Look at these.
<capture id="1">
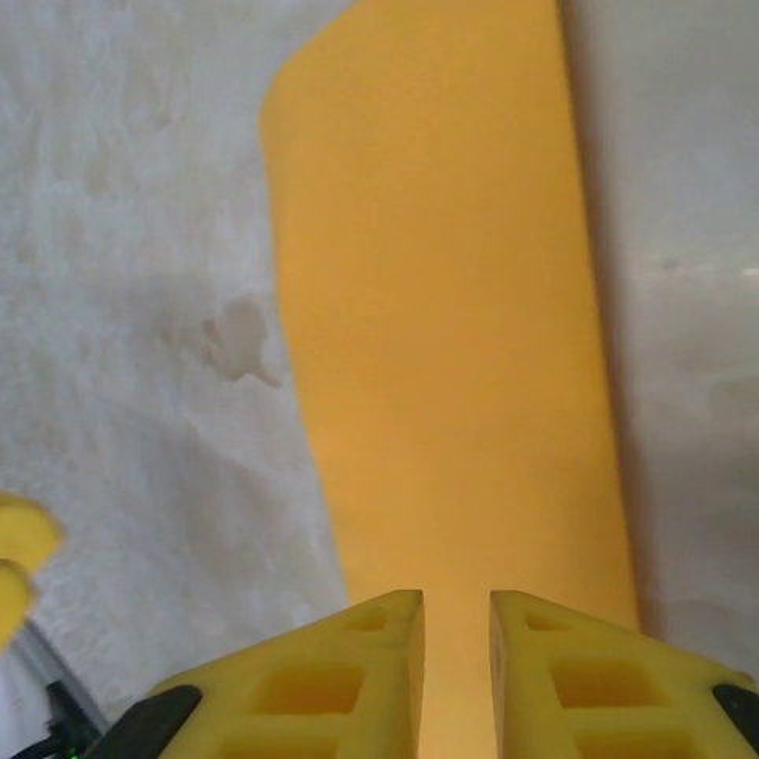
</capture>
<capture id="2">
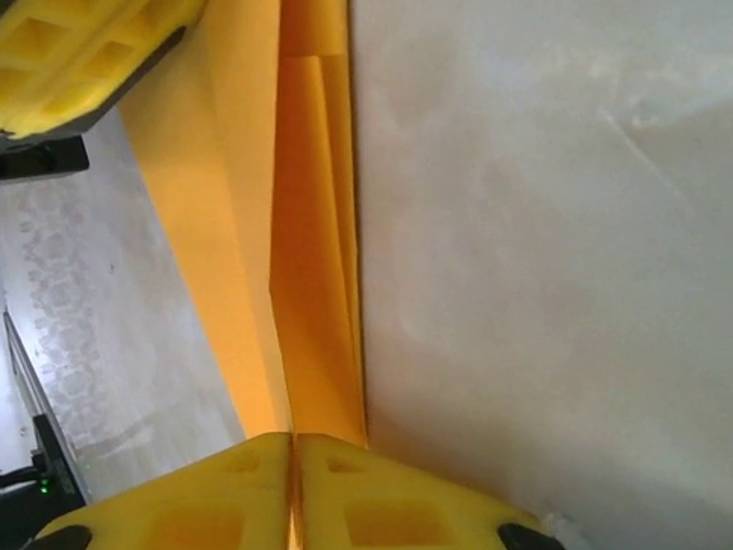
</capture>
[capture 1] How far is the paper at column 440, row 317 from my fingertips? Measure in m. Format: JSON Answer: {"result_m": 0.065}
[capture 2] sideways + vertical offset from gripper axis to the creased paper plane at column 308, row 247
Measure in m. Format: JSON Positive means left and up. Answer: {"left_m": -0.002, "up_m": 0.030}
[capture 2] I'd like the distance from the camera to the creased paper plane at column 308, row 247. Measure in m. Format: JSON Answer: {"result_m": 0.095}
